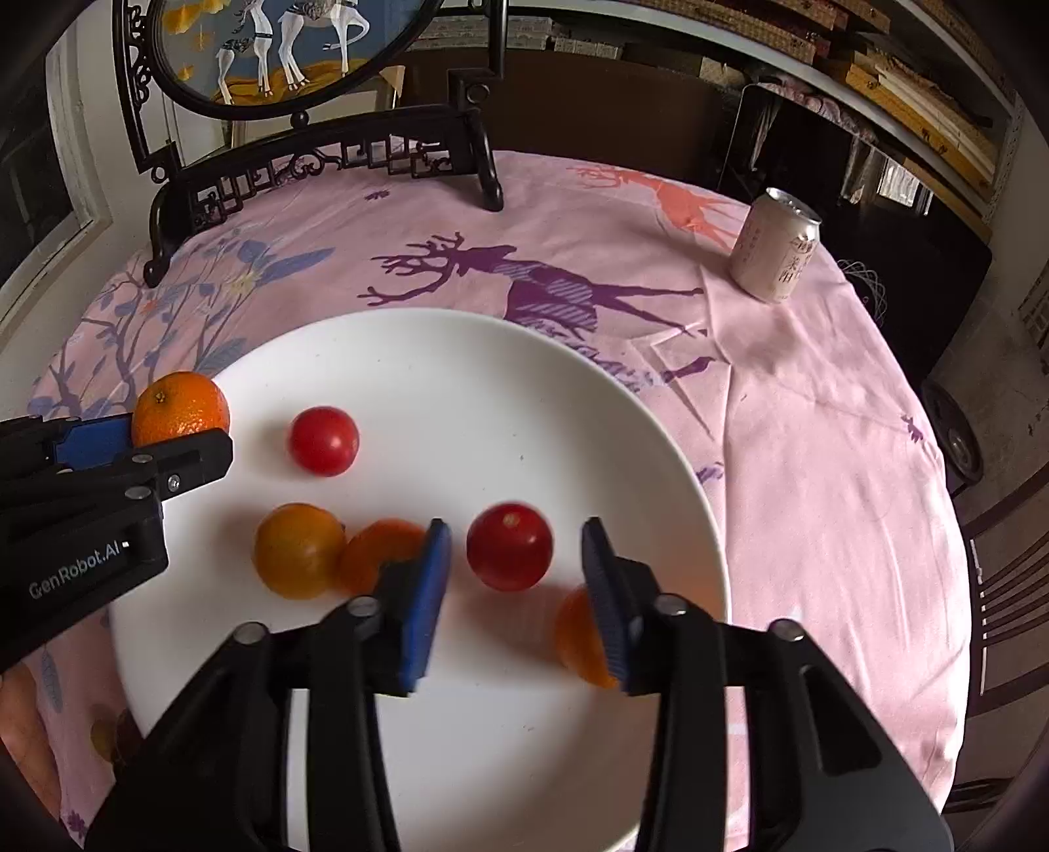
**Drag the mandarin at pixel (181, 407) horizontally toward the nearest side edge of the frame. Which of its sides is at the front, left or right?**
left

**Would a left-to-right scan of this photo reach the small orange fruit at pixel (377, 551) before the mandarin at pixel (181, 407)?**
no

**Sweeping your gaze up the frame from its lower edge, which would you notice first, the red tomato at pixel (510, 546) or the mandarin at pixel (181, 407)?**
the red tomato

